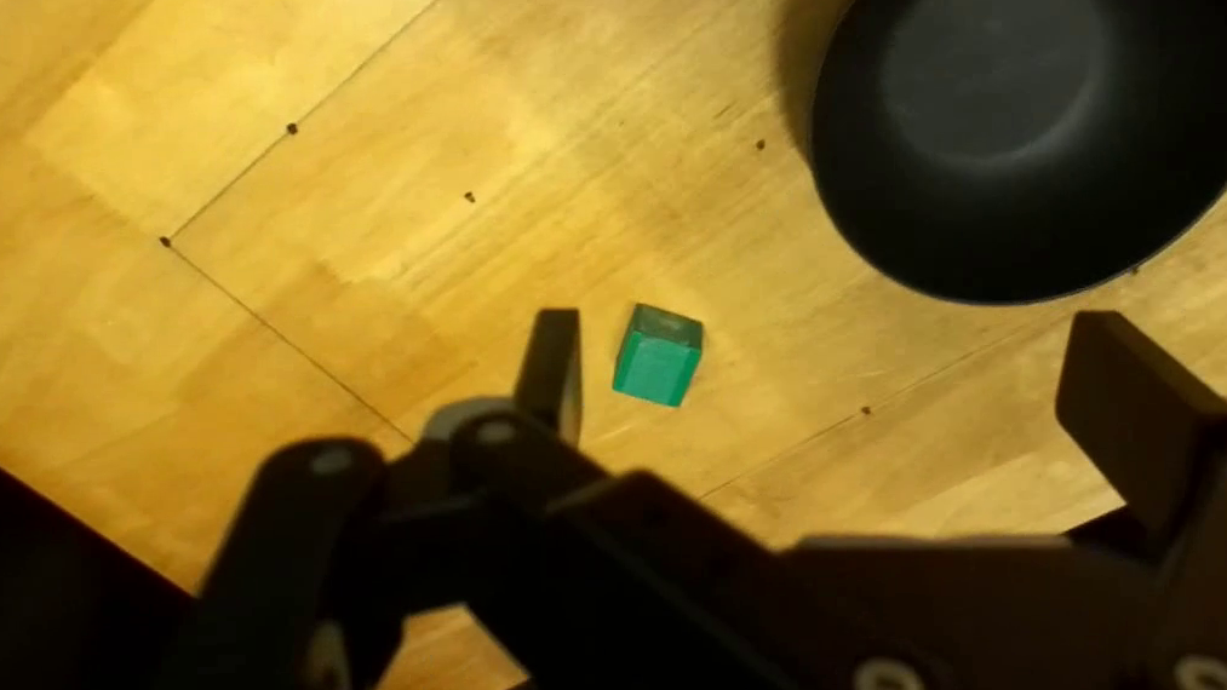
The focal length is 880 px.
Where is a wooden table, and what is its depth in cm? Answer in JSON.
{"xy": [191, 17], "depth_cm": 39.6}
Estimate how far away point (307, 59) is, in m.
0.405
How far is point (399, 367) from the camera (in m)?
0.493
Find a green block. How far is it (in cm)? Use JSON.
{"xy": [657, 358], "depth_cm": 45.2}
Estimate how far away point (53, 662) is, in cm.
53.3
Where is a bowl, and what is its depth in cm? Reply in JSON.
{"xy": [1032, 96], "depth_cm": 39.8}
